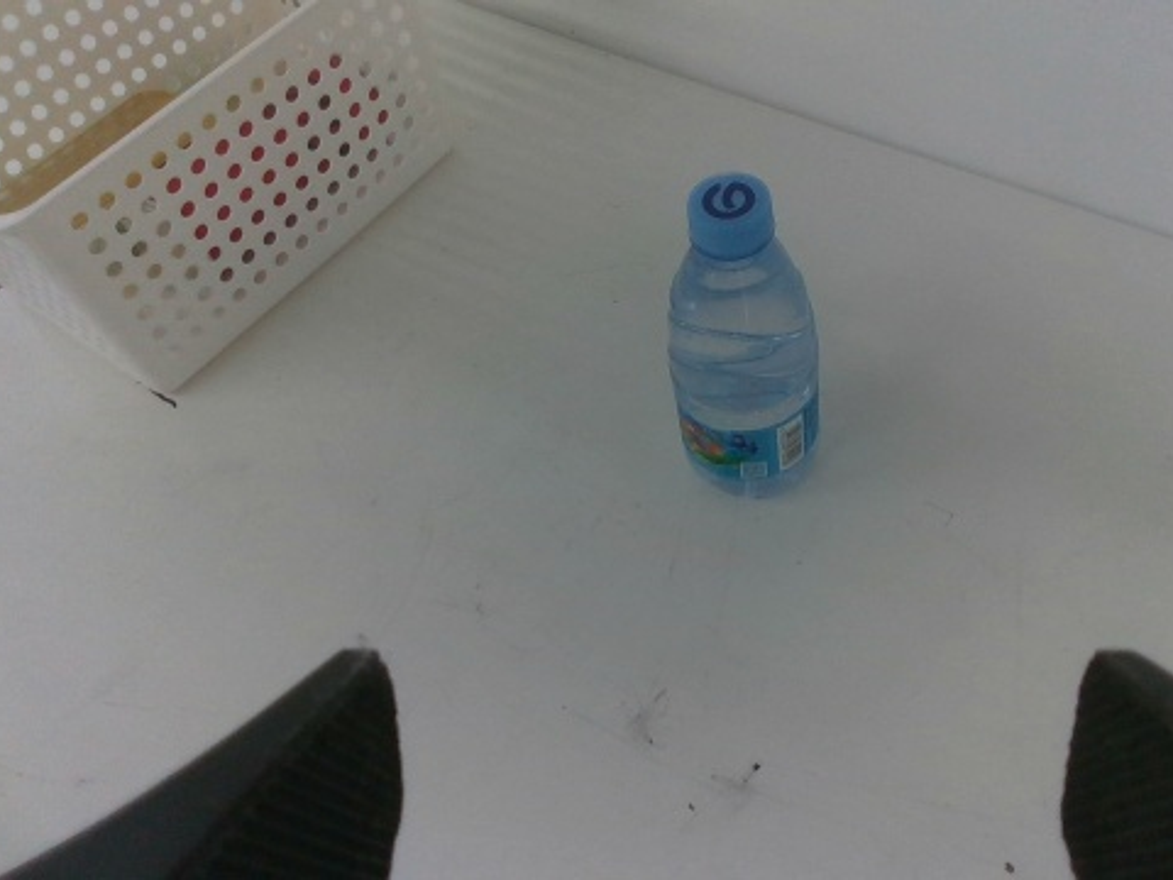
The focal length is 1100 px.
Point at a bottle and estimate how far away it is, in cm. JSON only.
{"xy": [739, 316], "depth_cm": 43.5}
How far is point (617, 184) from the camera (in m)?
0.667
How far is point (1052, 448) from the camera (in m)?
0.529
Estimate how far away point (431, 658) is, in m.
0.492
